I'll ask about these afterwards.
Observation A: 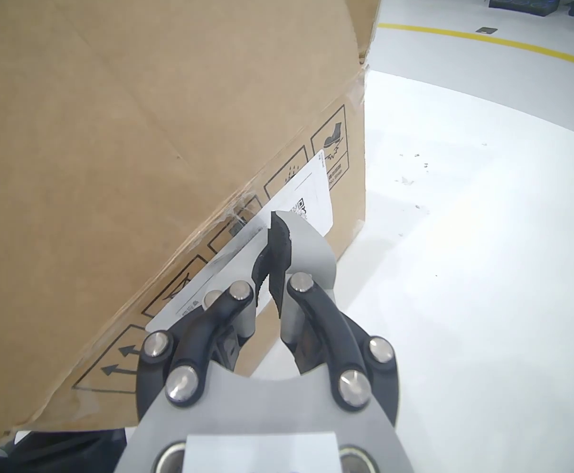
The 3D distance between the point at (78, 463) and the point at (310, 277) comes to 74.5 cm.
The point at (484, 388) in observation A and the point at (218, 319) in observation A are 20.4 cm apart.
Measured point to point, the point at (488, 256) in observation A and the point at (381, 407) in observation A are 21.9 cm apart.
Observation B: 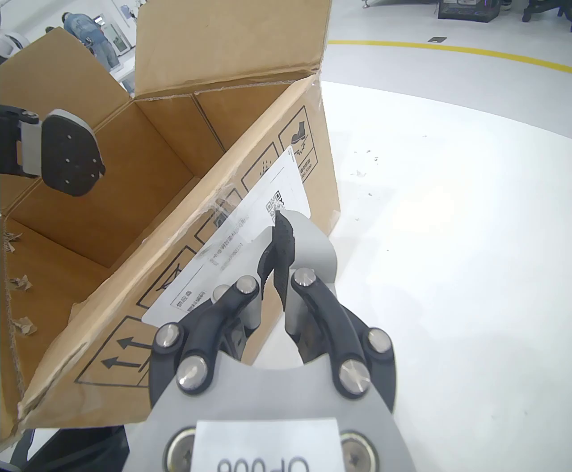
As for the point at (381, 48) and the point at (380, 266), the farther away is the point at (381, 48).
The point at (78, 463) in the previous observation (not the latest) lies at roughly 41.6 cm from the camera.
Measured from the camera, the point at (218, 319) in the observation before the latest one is 7.1 cm away.
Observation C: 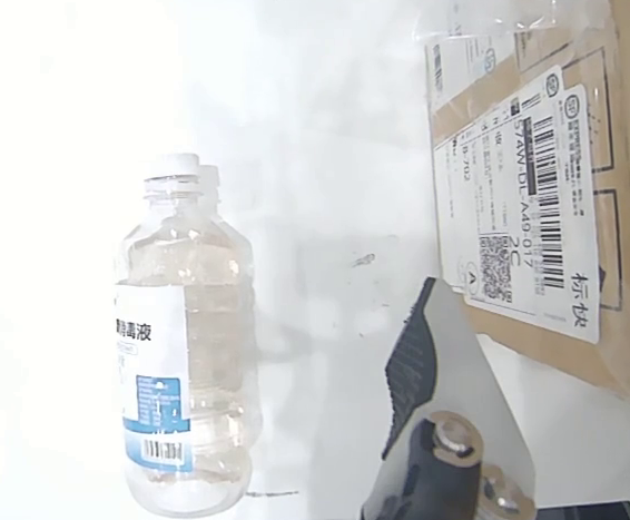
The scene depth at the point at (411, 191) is 31.9 cm.
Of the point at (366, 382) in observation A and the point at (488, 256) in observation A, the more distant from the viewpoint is the point at (488, 256) in observation A.
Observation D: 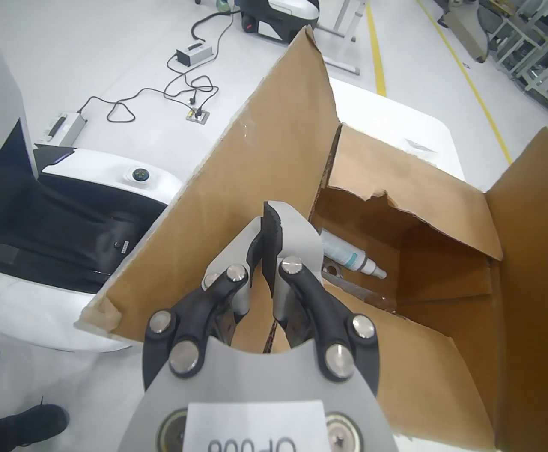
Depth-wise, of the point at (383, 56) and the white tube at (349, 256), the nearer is the white tube at (349, 256).
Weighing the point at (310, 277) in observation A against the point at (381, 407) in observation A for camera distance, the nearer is the point at (381, 407) in observation A.
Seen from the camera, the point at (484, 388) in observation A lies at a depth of 16.0 cm.
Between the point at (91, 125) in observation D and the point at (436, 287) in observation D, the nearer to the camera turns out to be the point at (436, 287) in observation D.
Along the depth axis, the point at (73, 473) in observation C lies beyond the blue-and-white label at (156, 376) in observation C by 6.5 cm.
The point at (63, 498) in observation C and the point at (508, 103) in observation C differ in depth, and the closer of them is the point at (508, 103) in observation C.
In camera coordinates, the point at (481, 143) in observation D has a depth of 180.7 cm.
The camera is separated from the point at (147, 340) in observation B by 11.2 cm.
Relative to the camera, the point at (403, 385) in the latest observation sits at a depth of 17.1 cm.
